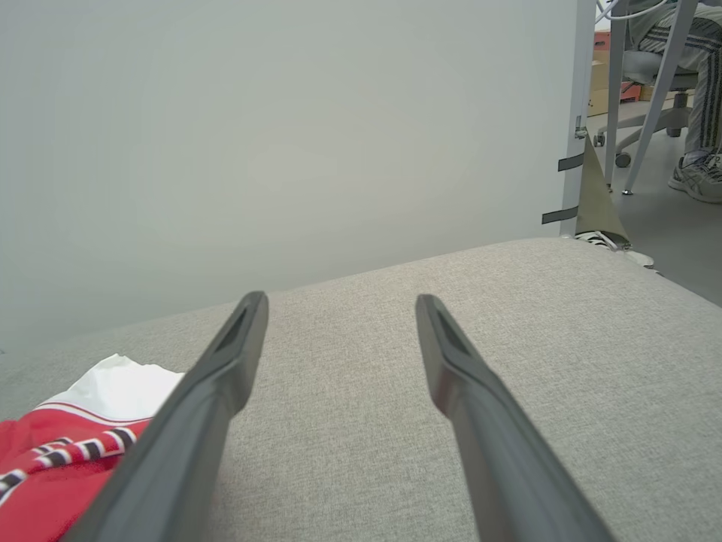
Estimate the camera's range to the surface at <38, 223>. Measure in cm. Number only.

58.3

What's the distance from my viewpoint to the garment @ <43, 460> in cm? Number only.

15.8

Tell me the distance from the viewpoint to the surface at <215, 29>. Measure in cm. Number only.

49.4

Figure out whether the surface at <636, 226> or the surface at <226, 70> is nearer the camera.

surface at <226, 70>

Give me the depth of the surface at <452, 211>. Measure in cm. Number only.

67.0

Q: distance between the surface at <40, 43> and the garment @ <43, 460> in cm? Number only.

60.1

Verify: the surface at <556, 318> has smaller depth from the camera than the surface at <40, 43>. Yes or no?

Yes.

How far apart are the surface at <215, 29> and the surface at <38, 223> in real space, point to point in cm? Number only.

44.8

